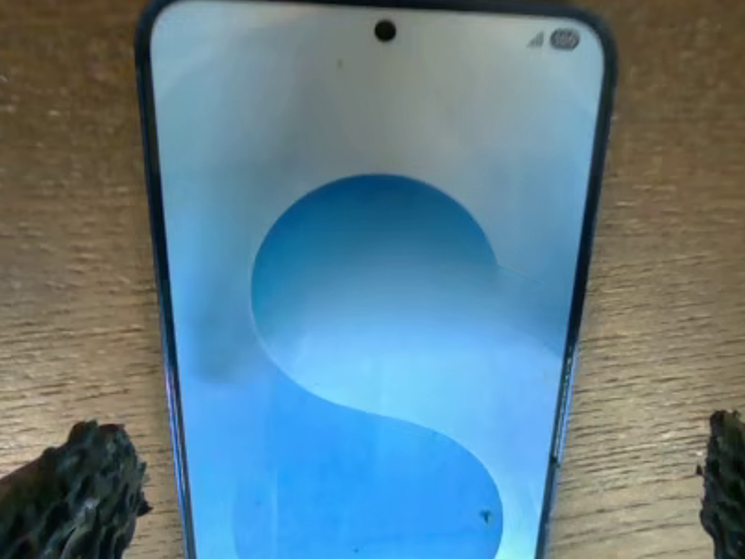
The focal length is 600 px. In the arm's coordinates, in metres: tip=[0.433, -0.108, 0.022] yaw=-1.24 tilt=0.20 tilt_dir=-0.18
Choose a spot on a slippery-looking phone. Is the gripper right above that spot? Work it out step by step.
Slippery-looking phone: pixel (378, 128)
Going straight down, the gripper lands at: (411, 381)
Error right in the picture ≈ -0.005 m
Error up in the picture ≈ 0.049 m
Picture right, in the arm's axes = (cos(yaw), sin(yaw)) = (cos(-1.24), sin(-1.24)) = (0.325, -0.946)
Picture up, in the arm's axes = (-sin(yaw), cos(yaw)) = (0.946, 0.325)
Move = error right × picture right + error up × picture up = -0.005 × (0.325, -0.946) + 0.049 × (0.946, 0.325) = (0.045, 0.021) m
New position = tip + move = (0.433, -0.108) + (0.045, 0.021) = (0.478, -0.087) m
Distance to move = √(0.045² + 0.021²) = 0.050 m
Lined up (within 0.02 m)? 0.050 ≥ 0.02, so no
